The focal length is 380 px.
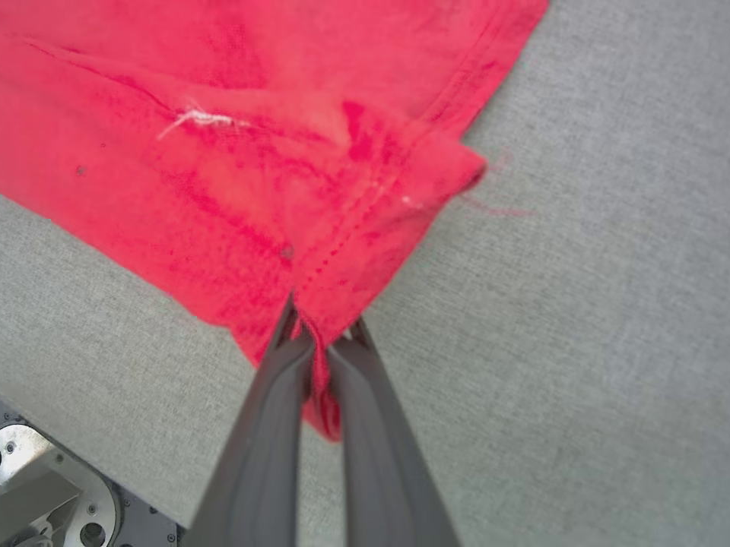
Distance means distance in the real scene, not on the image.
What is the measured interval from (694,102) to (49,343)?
318mm

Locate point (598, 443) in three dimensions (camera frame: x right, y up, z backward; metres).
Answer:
(0.092, -0.068, -0.158)

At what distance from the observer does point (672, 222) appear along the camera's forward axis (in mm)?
164

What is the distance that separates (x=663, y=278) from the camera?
162 millimetres

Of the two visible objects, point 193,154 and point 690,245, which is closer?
point 193,154

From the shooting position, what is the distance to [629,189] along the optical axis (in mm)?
165

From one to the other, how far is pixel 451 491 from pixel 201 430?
0.11m

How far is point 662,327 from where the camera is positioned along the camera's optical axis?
0.16 metres

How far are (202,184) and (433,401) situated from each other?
13.0cm

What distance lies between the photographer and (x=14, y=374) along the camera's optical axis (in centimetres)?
16.8

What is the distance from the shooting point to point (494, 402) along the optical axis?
15.8 cm

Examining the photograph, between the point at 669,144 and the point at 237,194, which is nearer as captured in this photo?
the point at 237,194

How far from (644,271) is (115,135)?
0.23m

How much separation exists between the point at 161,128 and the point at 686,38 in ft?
0.77

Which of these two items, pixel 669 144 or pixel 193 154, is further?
pixel 669 144

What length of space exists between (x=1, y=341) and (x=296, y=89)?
7.75 inches

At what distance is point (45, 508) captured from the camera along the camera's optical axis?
303 mm

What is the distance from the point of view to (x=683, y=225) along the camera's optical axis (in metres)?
0.16

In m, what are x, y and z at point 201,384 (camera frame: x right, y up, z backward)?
(-0.073, -0.050, -0.159)

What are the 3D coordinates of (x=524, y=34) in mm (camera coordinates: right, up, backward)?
(69, 104, -167)

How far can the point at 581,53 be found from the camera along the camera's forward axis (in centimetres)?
17.1
